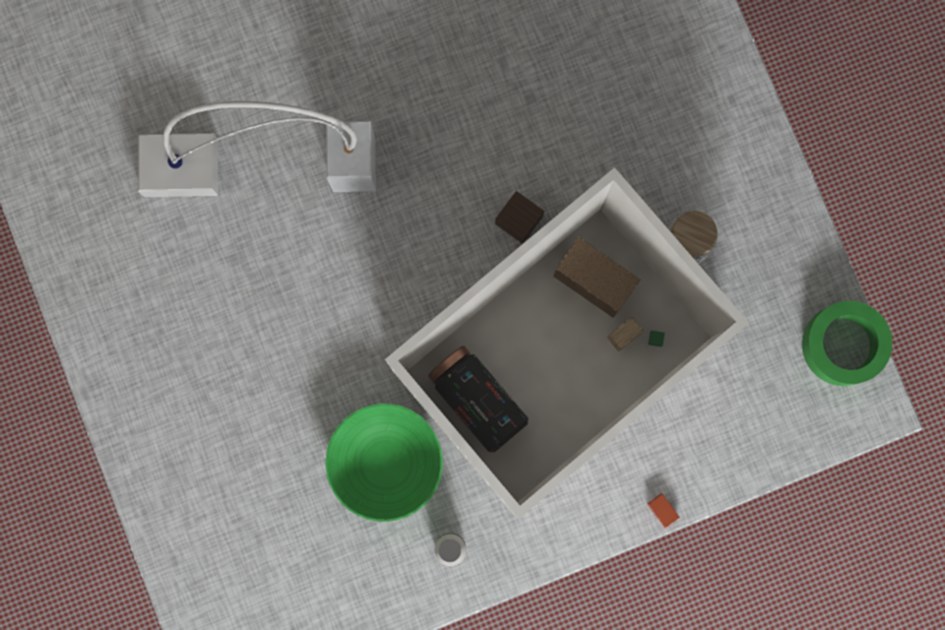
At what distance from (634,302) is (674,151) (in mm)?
224

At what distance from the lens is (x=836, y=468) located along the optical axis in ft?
9.301

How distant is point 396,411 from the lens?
2171mm

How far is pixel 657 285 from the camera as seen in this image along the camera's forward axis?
222.6cm

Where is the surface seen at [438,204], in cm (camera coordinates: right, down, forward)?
(-4.8, -15.6, 224.1)

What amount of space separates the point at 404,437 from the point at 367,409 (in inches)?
3.04

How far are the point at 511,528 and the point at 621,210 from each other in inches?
18.24

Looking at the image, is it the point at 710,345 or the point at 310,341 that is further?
the point at 310,341

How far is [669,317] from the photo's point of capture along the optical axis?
2221 millimetres

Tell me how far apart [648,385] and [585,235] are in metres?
0.227

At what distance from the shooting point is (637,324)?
2.186 metres

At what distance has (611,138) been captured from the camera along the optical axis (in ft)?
7.386

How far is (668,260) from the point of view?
2.085 meters

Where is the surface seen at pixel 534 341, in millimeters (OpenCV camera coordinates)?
(86, 36, 2218)

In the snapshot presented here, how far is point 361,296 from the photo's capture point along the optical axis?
7.307 feet

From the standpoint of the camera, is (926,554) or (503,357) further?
(926,554)

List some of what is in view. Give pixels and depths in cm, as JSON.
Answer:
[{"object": "bowl", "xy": [384, 463], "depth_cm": 219.8}]
